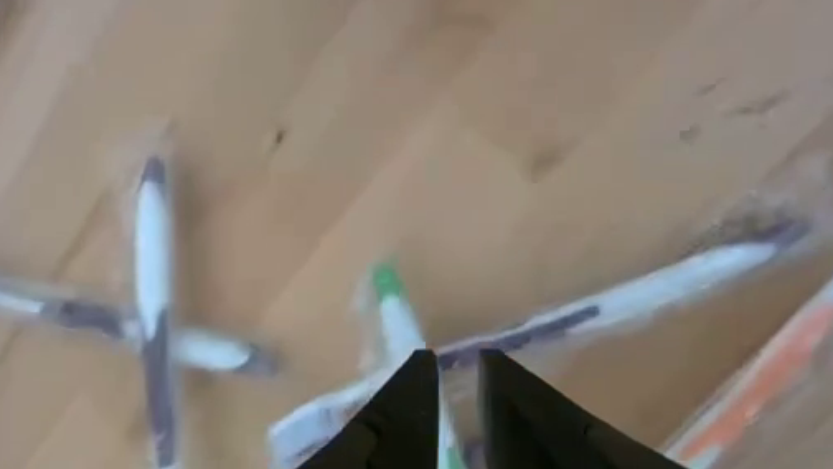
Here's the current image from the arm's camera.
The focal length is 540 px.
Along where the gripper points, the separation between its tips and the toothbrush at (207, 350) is 8.6 cm.
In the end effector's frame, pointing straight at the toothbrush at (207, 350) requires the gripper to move down.
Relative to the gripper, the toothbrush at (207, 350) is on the left.
